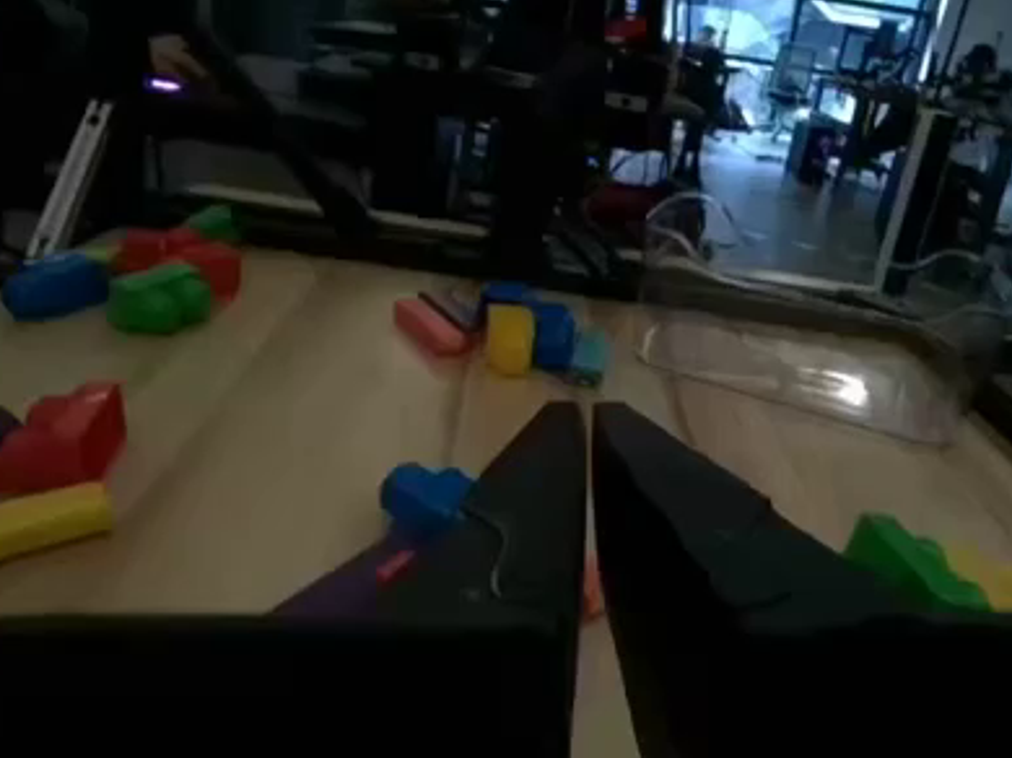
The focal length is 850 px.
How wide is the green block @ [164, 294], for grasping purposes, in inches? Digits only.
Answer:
1.8
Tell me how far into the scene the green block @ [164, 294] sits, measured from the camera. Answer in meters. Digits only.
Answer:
0.556
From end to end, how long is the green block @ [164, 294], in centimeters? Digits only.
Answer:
6.4
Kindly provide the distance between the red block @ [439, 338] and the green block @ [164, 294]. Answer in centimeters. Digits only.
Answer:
18.5
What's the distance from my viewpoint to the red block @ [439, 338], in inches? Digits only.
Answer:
23.4
